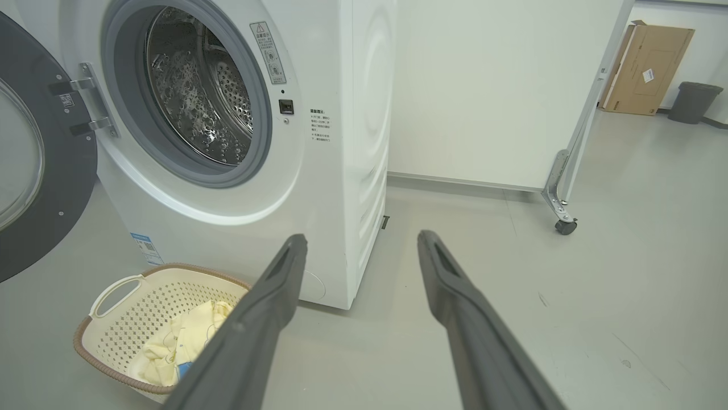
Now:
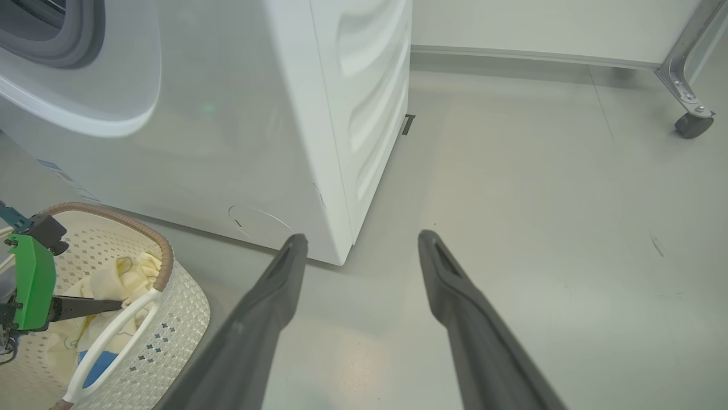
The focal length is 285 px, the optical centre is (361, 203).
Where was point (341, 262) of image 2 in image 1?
[348, 307]
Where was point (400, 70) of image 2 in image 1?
[382, 187]
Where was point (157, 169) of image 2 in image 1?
[245, 244]
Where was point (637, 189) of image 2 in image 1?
[530, 267]
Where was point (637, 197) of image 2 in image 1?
[530, 272]
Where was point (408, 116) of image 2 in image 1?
[385, 217]
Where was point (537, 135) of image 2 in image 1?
[469, 232]
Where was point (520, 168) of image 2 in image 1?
[458, 253]
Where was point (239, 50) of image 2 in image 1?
[329, 197]
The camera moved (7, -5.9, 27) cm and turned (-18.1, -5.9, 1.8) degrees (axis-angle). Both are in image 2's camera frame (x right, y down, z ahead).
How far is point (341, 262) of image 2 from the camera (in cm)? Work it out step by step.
In image 1: (348, 307)
Lens distortion: small
Corrected for the turn = (348, 307) rotated by (18.1, 5.9, -1.8) degrees = (379, 213)
Shift in y = 213 − 262 = -49 px
Pixels from centre = 213 − 203 = 10 px
Depth = (focal length × move down − pixels from centre × move ahead) / shift = (285 × (-5.9) − 10 × 27) / (-49) = (-1681.5 − 270) / (-49) = -1951.5 / (-49) = 39.8 cm
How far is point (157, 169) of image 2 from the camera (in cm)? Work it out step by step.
In image 1: (245, 244)
Lens distortion: small
Corrected for the turn = (245, 244) rotated by (18.1, 5.9, -1.8) degrees = (278, 156)
Shift in x = 278 − 157 = 121 px
Pixels from centre = 278 − 361 = -83 px
Depth = (focal length × move right − pixels from centre × move ahead) / shift = (285 × 7 − (-83) × 27) / 121 = (1995 − (-2241)) / 121 = 4236 / 121 = 35.0 cm
